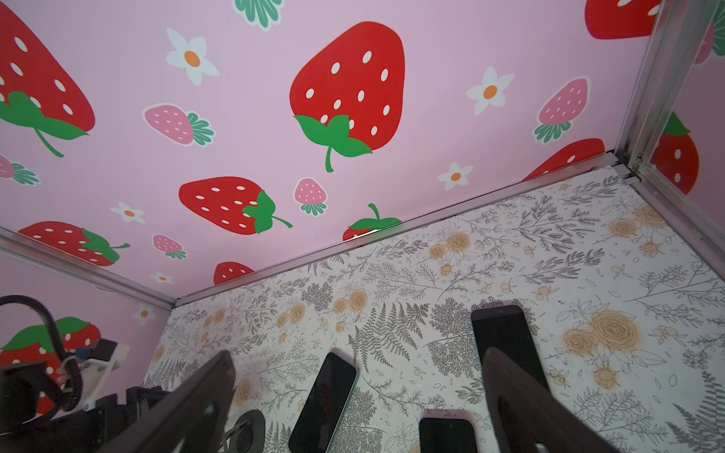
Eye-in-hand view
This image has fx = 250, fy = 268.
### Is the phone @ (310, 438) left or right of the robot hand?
Left.

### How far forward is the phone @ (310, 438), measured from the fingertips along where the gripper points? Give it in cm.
15.4 cm.

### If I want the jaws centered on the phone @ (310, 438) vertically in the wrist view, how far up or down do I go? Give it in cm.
Down by 37.7 cm.

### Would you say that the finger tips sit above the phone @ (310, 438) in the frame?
Yes.

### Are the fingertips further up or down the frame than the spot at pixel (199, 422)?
Up.

